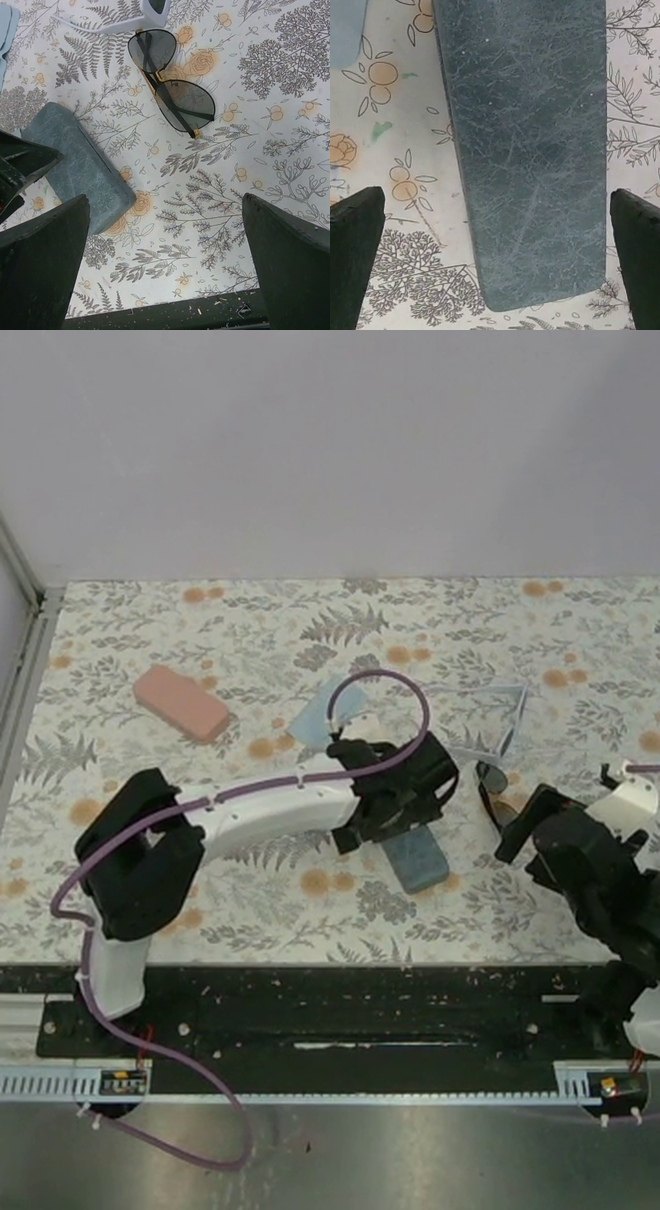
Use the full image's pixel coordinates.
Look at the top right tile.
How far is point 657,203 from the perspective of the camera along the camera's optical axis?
23.9 cm

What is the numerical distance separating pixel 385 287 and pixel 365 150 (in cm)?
8.4

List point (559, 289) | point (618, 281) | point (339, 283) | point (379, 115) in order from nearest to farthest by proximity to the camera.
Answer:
point (339, 283) < point (379, 115) < point (559, 289) < point (618, 281)

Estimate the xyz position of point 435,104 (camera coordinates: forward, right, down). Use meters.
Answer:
(0.186, -0.029, -0.029)

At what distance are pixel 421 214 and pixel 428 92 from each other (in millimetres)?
67

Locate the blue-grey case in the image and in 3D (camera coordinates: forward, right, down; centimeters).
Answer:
[523, 126], at (16.2, 1.2, -1.6)

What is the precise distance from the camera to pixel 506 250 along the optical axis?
187mm

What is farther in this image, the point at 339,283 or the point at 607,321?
the point at 607,321

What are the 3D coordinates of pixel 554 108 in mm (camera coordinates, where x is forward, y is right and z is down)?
(161, 25, -23)

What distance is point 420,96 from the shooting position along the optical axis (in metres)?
0.18

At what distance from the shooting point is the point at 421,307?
23.5 cm

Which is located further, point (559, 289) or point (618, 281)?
point (618, 281)

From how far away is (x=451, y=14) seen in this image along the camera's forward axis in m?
0.14

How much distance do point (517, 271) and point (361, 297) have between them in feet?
0.28

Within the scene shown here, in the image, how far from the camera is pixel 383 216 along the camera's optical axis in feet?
0.51

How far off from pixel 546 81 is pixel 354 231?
0.09 meters

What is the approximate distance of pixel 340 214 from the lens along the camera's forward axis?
0.11m

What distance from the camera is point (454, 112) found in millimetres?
156
